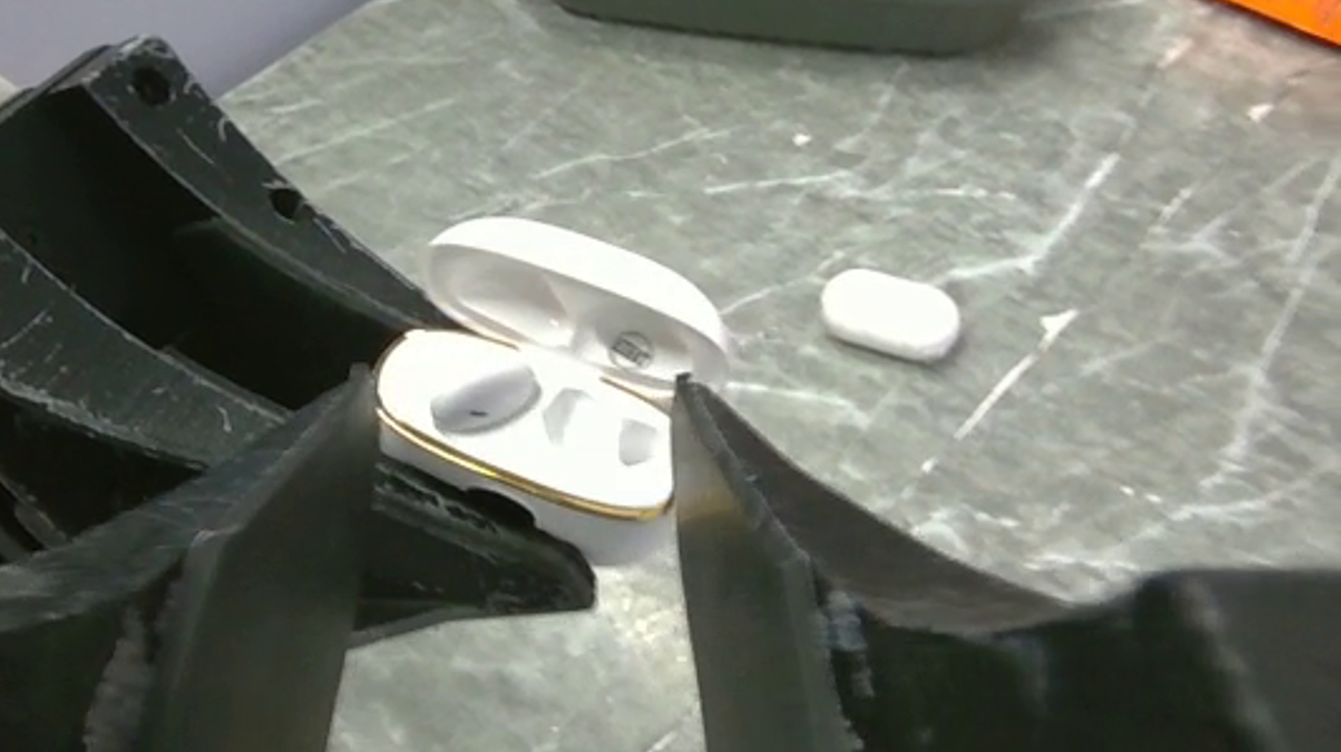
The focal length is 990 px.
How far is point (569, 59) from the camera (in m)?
0.663
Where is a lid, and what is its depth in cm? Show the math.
Pixel: (522, 282)
Endpoints: (428, 246), (728, 356)
Apparent span = √((728 - 428)² + (356 - 246)²) = 320 px
True span ≈ 5.1 cm
Distance = focal length · true span / apparent span = 990 · 5.1 / 320 = 15.8 cm
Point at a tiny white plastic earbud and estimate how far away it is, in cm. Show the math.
Pixel: (499, 396)
Endpoints: (436, 426), (535, 377)
Apparent span = √((535 - 436)² + (426 - 377)²) = 110 px
True span ≈ 1.7 cm
Distance = focal length · true span / apparent span = 990 · 1.7 / 110 = 15.3 cm
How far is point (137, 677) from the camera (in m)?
0.069
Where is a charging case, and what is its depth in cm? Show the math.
Pixel: (600, 320)
Endpoints: (505, 496), (610, 248)
Apparent span = √((610 - 505)² + (496 - 248)²) = 269 px
True span ≈ 4.2 cm
Distance = focal length · true span / apparent span = 990 · 4.2 / 269 = 15.5 cm
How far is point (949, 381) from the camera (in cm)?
48.5
